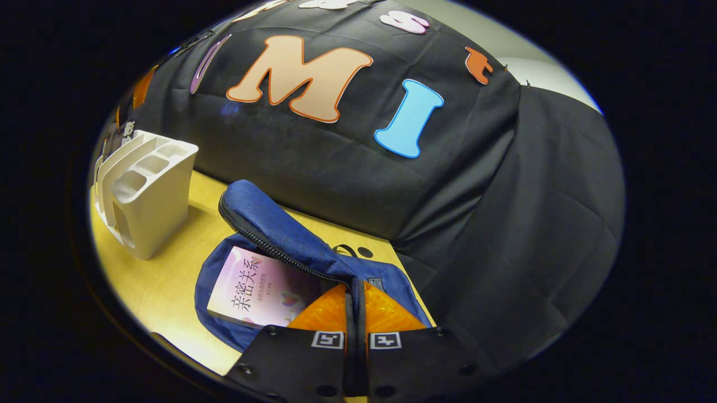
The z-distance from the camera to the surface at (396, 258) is 0.611 metres.
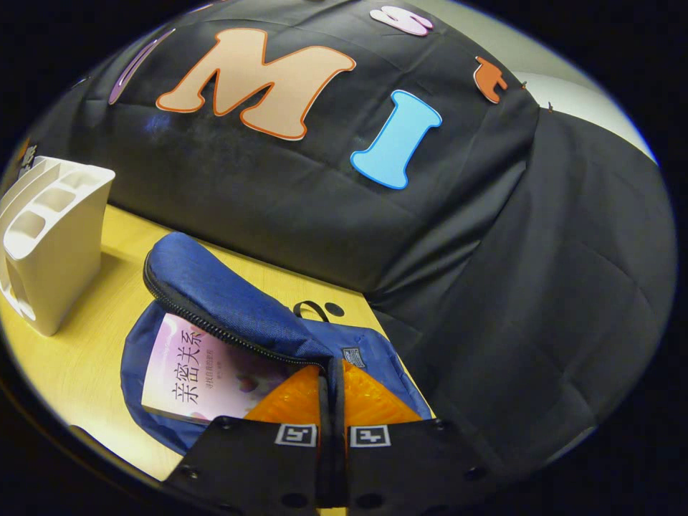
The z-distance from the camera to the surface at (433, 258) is 0.702 metres.
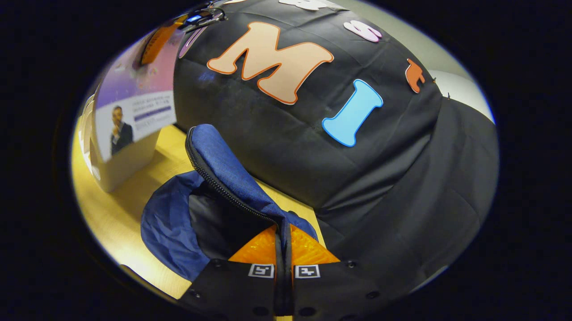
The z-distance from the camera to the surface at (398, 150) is 0.536 metres.
